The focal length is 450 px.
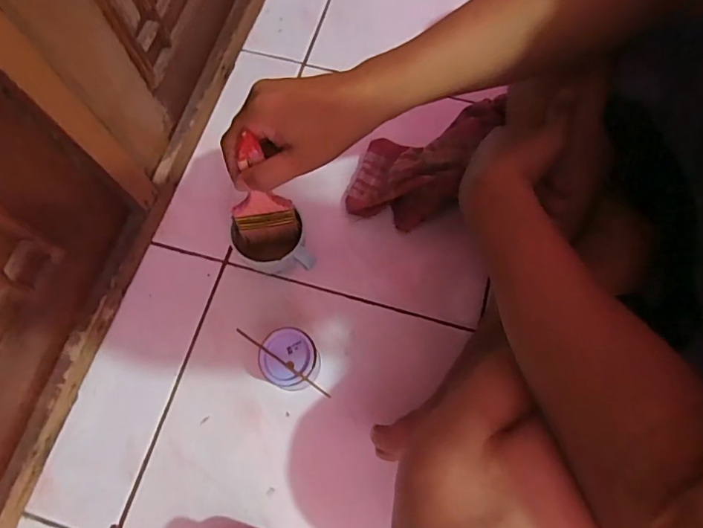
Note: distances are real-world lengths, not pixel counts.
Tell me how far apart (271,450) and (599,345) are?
330 mm

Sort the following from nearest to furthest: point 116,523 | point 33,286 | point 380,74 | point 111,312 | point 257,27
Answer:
point 380,74 → point 33,286 → point 116,523 → point 111,312 → point 257,27

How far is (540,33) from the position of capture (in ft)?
1.11

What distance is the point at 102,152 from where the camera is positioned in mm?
419

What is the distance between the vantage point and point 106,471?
459 millimetres

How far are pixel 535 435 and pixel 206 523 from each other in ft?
1.08

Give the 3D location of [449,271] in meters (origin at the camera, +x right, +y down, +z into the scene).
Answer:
(0.133, 0.011, 0.620)

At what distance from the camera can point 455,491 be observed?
273 millimetres

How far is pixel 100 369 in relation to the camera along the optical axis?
493 mm

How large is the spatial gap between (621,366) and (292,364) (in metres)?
0.28

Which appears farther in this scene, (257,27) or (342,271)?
(257,27)

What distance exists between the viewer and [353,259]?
546mm

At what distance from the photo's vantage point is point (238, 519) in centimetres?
43.8

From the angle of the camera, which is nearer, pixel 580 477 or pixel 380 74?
pixel 580 477

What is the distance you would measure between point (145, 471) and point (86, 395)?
0.11 m

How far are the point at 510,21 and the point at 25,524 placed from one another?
0.62m

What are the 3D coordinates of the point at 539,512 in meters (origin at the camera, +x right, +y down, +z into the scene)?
(0.107, 0.141, 0.259)

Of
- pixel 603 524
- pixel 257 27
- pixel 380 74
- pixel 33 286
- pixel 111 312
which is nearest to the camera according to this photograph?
pixel 603 524

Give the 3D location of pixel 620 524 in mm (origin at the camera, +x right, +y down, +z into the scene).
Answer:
(140, 135, 235)

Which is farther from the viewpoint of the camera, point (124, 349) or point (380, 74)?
point (124, 349)

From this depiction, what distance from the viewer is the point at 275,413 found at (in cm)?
47.4

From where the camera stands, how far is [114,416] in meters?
0.48

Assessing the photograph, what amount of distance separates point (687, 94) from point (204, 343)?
557 millimetres
